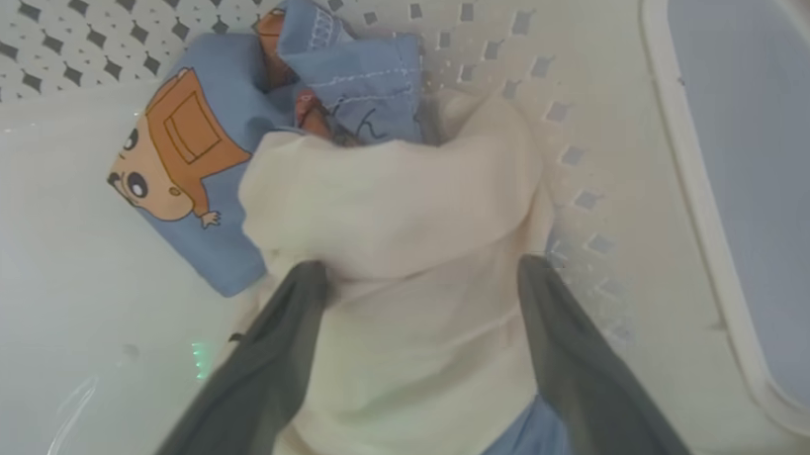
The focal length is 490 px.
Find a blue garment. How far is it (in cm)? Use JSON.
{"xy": [363, 74], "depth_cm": 11.3}
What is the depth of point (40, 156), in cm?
15.1
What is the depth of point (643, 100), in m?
0.093
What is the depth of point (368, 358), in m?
0.103
